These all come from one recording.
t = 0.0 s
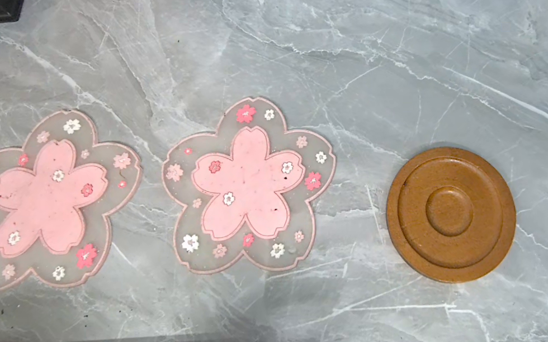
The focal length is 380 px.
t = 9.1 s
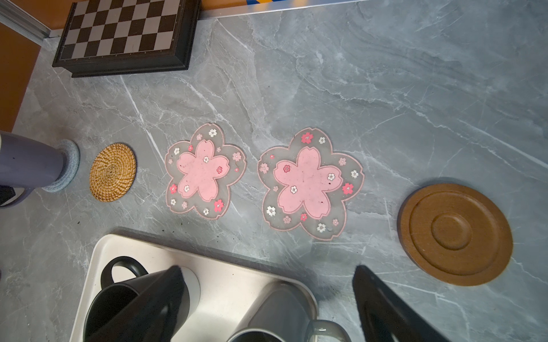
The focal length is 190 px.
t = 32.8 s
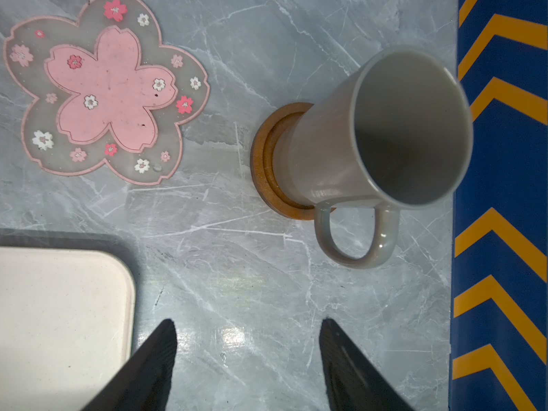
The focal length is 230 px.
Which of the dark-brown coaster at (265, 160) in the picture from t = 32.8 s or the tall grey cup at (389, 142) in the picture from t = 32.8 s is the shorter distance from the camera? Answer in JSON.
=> {"value": "tall grey cup"}
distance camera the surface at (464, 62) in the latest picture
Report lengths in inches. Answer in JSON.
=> {"value_in": 14.9}
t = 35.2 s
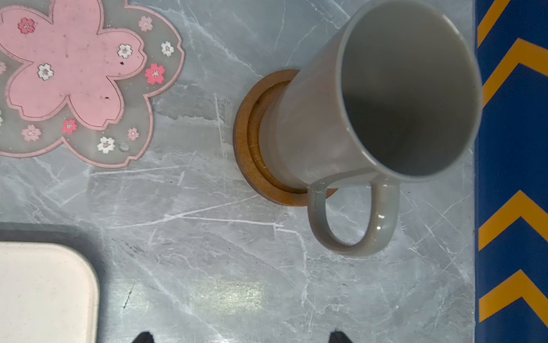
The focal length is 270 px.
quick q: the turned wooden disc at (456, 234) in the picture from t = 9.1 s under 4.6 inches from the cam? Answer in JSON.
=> {"value": false}
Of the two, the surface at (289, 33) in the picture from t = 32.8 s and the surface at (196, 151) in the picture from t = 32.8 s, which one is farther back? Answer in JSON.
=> {"value": "surface at (289, 33) in the picture from t = 32.8 s"}
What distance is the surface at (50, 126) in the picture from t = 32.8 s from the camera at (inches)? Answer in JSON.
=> {"value_in": 6.4}
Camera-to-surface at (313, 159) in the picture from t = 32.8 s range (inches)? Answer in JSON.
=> {"value_in": 5.9}
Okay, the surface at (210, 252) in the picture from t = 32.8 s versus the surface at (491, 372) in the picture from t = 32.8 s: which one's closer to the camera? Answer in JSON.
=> {"value": "surface at (210, 252) in the picture from t = 32.8 s"}
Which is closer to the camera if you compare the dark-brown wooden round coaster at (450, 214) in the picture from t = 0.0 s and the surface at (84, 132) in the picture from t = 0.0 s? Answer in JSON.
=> {"value": "dark-brown wooden round coaster at (450, 214) in the picture from t = 0.0 s"}
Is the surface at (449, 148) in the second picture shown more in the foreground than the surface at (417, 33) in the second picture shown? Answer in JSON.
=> {"value": true}
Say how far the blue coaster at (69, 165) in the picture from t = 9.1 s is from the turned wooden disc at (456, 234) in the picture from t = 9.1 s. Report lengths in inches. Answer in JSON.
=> {"value_in": 25.9}
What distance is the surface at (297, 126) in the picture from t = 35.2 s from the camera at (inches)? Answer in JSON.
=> {"value_in": 6.2}
